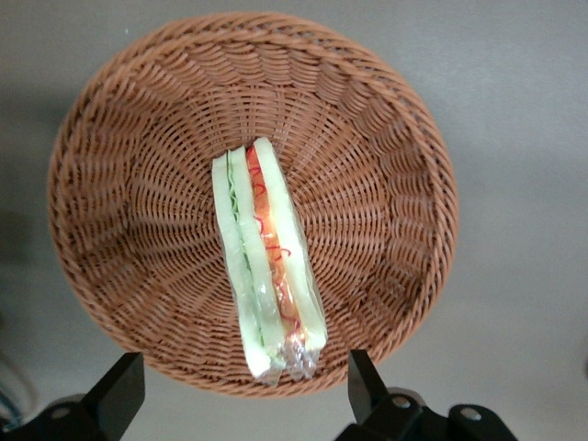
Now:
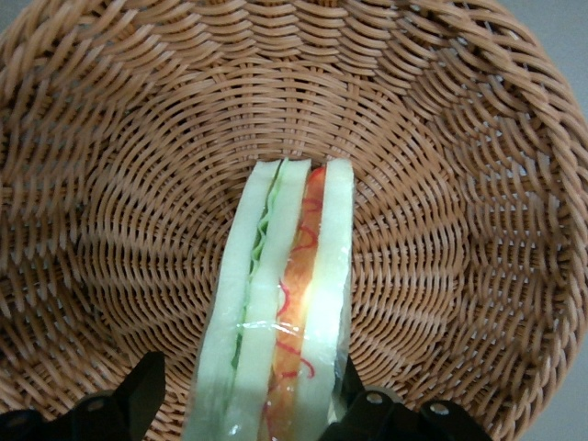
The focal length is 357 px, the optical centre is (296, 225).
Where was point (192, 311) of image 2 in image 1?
[209, 260]
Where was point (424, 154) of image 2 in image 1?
[338, 128]
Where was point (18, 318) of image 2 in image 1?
[105, 277]
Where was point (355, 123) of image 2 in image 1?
[287, 116]
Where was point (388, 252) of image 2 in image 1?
[326, 198]
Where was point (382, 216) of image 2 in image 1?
[316, 175]
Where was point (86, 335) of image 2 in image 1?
[146, 287]
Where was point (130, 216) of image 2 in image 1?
[157, 204]
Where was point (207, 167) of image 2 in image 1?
[197, 164]
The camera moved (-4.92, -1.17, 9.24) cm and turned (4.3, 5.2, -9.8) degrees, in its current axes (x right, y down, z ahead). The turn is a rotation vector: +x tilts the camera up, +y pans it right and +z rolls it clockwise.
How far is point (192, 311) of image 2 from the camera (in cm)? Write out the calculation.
In image 1: (209, 260)
Lens distortion: small
With the camera's turn undone = (209, 260) rotated by (-4.3, -5.2, 9.8) degrees = (166, 270)
Parallax in y = 270 - 311 = -41 px
Pixels from centre = 270 - 225 = 45 px
Depth = (focal length * move down - pixels from centre * move ahead) / parallax = (357 * (-1.17) - 45 * 9.24) / (-41) = (-417.69 - 415.8) / (-41) = -833.49 / (-41) = 20.3 cm
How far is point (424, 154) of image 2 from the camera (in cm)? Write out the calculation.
In image 1: (338, 128)
Lens distortion: small
With the camera's turn undone = (338, 128) rotated by (-4.3, -5.2, 9.8) degrees = (318, 162)
Parallax in x = 318 - 424 = -106 px
Pixels from centre = 318 - 296 = 22 px
Depth = (focal length * move right - pixels from centre * move ahead) / parallax = (357 * (-4.92) - 22 * 9.24) / (-106) = (-1756.44 - 203.28) / (-106) = -1959.72 / (-106) = 18.5 cm
